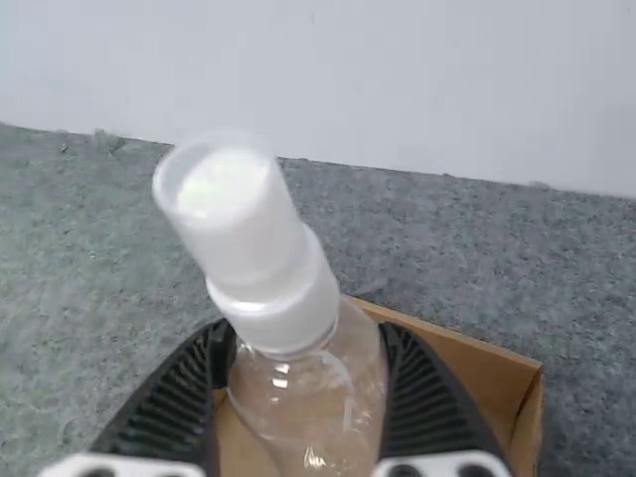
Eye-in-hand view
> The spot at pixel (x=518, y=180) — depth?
359 mm
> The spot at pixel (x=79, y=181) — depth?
428 mm
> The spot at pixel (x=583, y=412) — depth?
238 mm
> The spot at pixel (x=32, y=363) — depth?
296 mm
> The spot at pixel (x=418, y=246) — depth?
326 mm
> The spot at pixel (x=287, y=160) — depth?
415 mm
